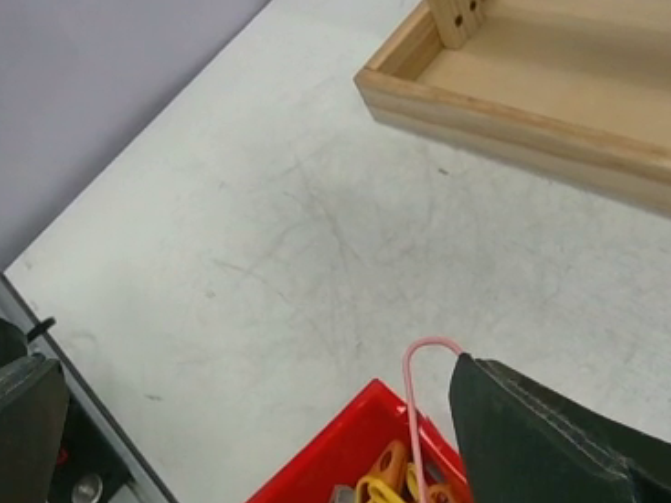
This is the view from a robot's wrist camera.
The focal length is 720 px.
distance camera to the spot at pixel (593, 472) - 87 mm
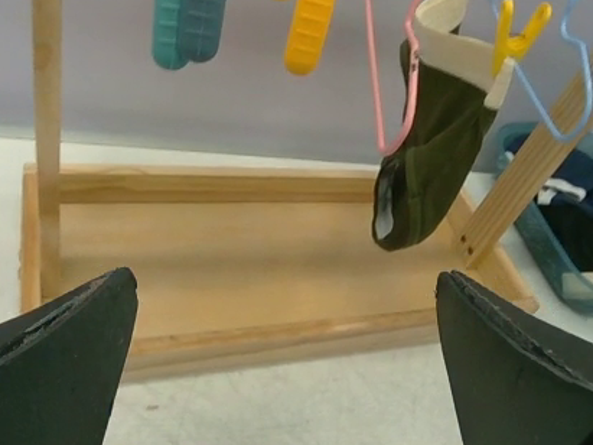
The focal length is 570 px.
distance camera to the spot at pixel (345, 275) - 680 mm
